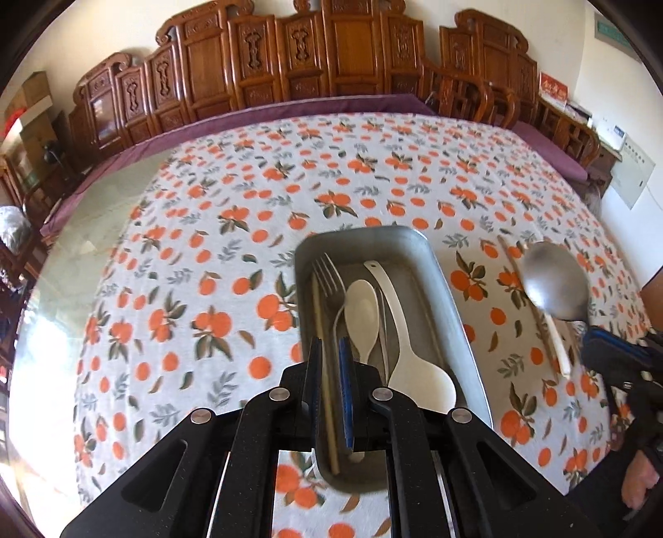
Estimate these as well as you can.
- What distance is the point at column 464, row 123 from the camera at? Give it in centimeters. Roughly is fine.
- 54cm
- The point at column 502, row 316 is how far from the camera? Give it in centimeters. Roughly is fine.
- 23cm
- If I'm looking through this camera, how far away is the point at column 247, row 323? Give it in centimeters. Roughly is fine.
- 24cm
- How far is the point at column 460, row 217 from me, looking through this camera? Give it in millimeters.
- 312mm
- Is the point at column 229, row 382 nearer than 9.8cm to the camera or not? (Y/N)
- N
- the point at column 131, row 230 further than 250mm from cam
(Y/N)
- Y
